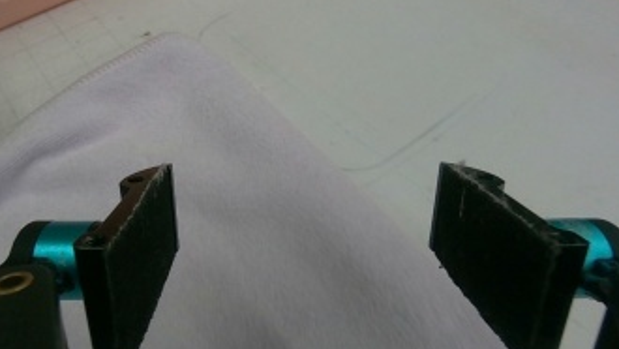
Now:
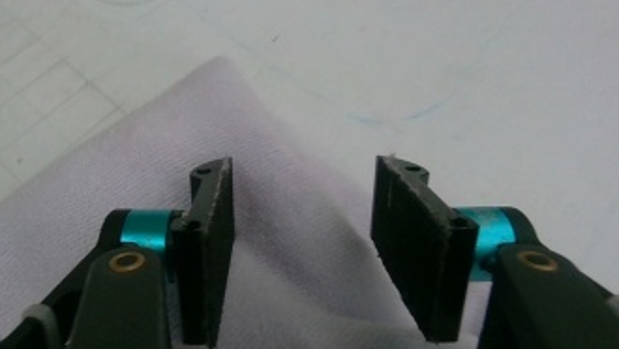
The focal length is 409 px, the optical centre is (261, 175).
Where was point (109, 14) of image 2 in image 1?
[328, 178]
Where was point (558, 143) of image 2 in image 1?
out of view
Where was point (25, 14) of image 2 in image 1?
[241, 164]
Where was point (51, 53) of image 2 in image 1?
[270, 215]
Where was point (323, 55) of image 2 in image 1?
hidden
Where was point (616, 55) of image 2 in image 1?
out of view
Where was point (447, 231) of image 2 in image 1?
on the gripper
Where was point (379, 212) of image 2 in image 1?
on the gripper
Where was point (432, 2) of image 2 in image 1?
out of view
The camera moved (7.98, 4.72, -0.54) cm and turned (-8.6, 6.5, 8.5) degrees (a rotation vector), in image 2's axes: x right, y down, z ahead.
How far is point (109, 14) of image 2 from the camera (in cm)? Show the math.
In image 1: (328, 178)
Lens distortion: small
With the camera's turn undone = (328, 178) rotated by (8.6, -6.5, -8.5) degrees = (277, 110)
Shift in x = 277 - 109 = 168 px
Pixels from centre = 277 - 261 = 16 px
Depth = (focal length * move right - pixels from centre * move ahead) / shift = (409 * 7.98 - 16 * (-0.54)) / 168 = (3263.82 - (-8.64)) / 168 = 3272.46 / 168 = 19.5 cm
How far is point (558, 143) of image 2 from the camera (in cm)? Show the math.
In image 1: out of view, so can't triangulate
Depth: about 16.0 cm
